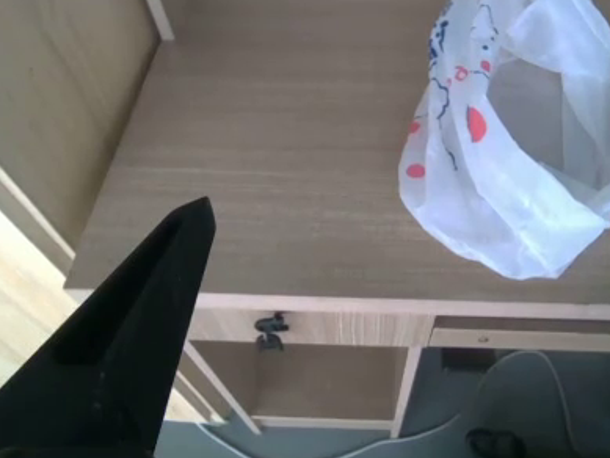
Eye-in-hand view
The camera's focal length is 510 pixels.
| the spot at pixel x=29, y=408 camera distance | 7.8 cm |
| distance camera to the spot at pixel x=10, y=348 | 72.4 cm |
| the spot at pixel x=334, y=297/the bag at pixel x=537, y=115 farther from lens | the bag at pixel x=537, y=115 |
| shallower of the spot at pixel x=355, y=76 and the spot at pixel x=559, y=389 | the spot at pixel x=355, y=76 |
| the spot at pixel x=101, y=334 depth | 9.3 cm |
